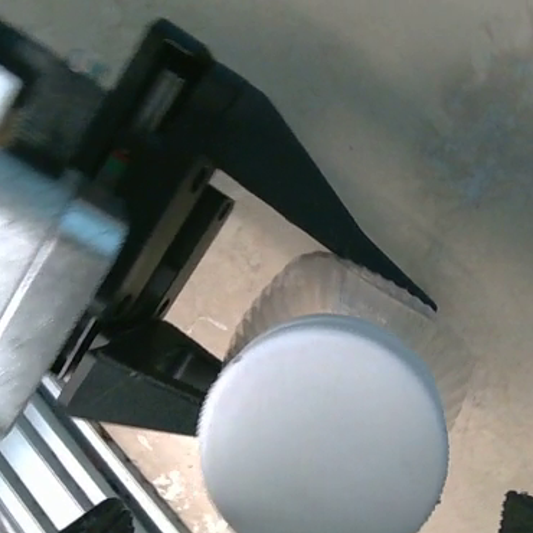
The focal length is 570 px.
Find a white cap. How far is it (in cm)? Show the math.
Position in the image: (326, 440)
Edges: (202, 463), (444, 423)
Size in pixels = √((444 − 202)² + (463 − 423)²) = 245 px
Actual size ≈ 3.7 cm
Depth = focal length × actual size / size in pixels = 570 × 3.7 / 245 = 8.6 cm
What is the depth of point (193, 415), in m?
0.16
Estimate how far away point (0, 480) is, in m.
0.37
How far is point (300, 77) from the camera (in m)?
0.35
